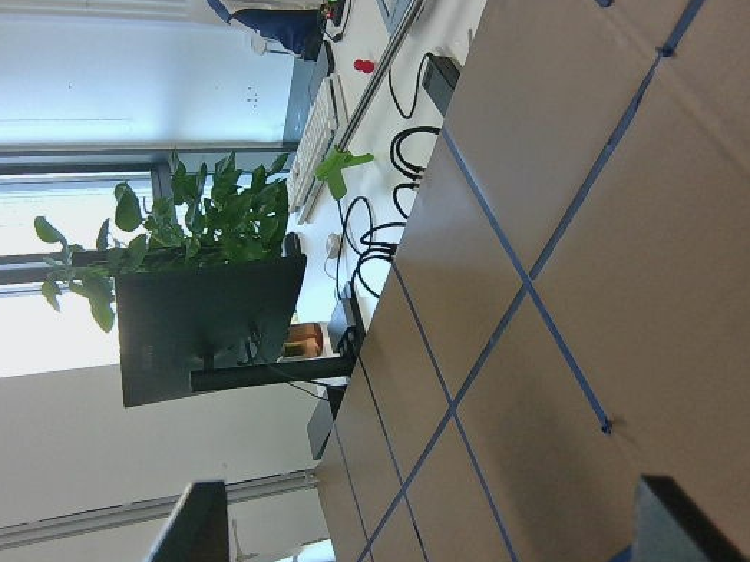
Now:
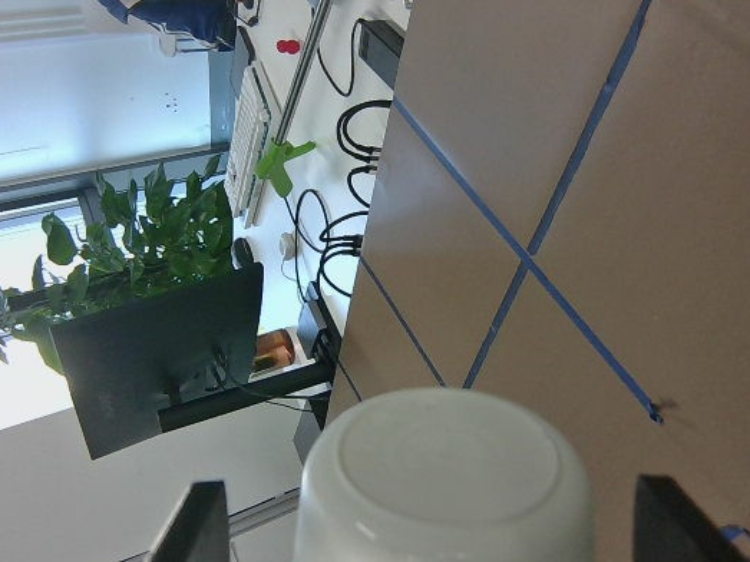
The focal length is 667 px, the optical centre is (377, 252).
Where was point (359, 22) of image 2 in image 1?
[427, 55]
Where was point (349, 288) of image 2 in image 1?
[378, 290]
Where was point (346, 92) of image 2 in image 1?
[407, 115]
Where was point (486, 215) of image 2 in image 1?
[501, 240]
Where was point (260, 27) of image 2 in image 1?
[342, 44]
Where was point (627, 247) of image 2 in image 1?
[605, 282]
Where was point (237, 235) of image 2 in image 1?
[290, 229]
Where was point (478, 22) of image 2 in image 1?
[518, 75]
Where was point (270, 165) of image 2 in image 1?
[329, 169]
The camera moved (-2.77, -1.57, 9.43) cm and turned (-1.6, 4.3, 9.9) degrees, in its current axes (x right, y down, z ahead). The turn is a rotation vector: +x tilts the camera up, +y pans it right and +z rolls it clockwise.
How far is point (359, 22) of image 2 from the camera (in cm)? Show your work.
Match in image 1: (427, 55)
Lens distortion: small
Without the rotation = (427, 55) rotated by (1.6, -4.3, -9.9) degrees = (341, 33)
Parallax in x = 341 - 359 = -18 px
Pixels from centre = 341 - 377 = -36 px
Depth = (focal length * move right - pixels from centre * move ahead) / parallax = (667 * (-2.77) - (-36) * 9.43) / (-18) = (-1847.59 - (-339.48)) / (-18) = -1508.11 / (-18) = 83.8 cm
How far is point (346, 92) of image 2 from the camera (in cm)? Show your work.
Match in image 1: (407, 115)
Lens distortion: small
Without the rotation = (407, 115) rotated by (1.6, -4.3, -9.9) degrees = (331, 97)
Parallax in x = 331 - 346 = -15 px
Pixels from centre = 331 - 377 = -46 px
Depth = (focal length * move right - pixels from centre * move ahead) / parallax = (667 * (-2.77) - (-46) * 9.43) / (-15) = (-1847.59 - (-433.78)) / (-15) = -1413.81 / (-15) = 94.3 cm
